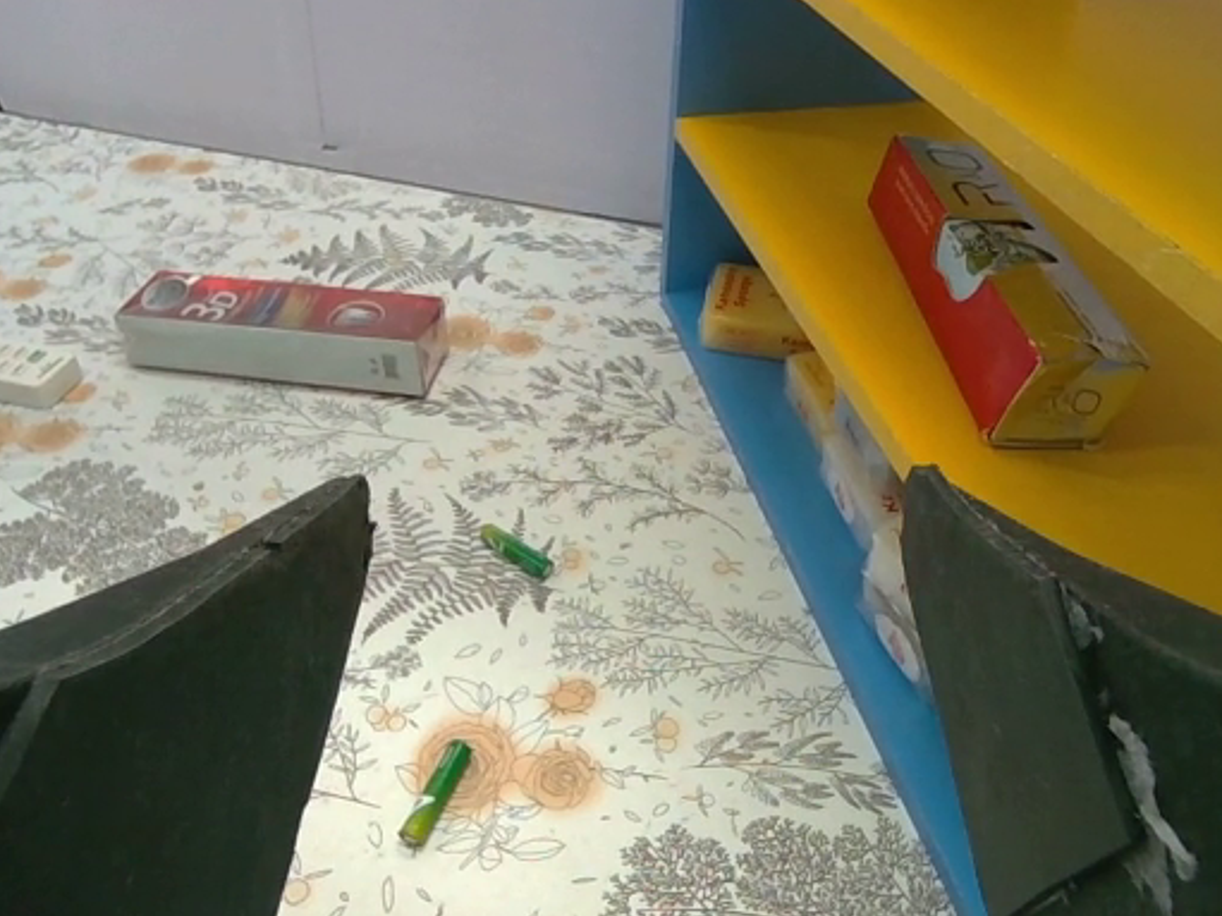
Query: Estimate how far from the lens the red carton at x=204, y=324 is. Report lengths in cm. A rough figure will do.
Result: 57 centimeters.
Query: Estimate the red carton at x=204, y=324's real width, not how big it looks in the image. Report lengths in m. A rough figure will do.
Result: 0.07 meters.
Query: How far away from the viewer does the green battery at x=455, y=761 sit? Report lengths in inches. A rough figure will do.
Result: 15 inches.
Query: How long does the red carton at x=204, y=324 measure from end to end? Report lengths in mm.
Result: 201 millimeters.
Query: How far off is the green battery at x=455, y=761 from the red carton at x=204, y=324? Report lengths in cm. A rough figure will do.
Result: 33 centimeters.
